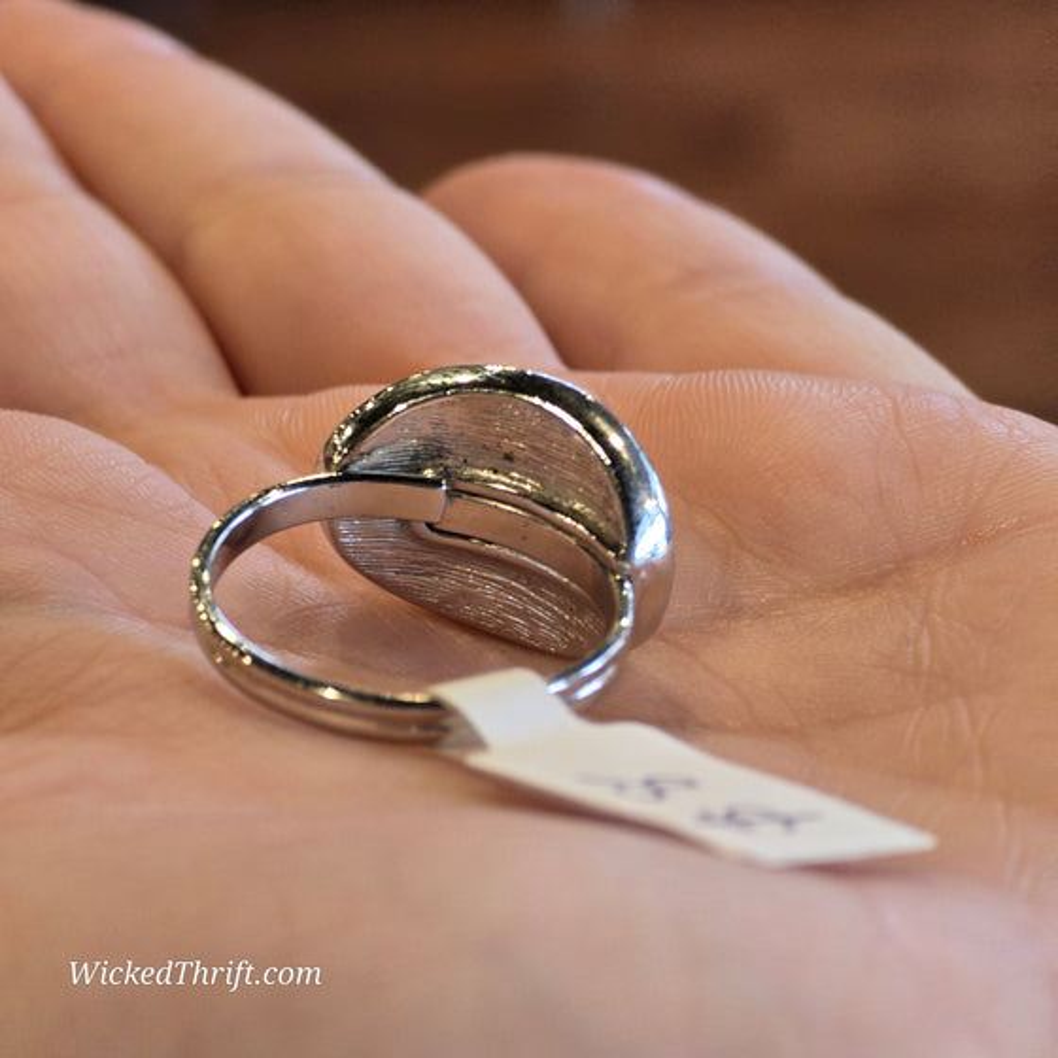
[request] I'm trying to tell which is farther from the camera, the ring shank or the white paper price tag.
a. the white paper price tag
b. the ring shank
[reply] b. the ring shank
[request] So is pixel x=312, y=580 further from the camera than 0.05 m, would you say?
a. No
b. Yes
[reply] b. Yes
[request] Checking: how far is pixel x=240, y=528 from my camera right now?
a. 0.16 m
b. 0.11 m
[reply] b. 0.11 m
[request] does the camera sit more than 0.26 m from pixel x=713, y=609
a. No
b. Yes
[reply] a. No
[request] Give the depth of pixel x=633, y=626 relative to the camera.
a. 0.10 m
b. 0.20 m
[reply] a. 0.10 m
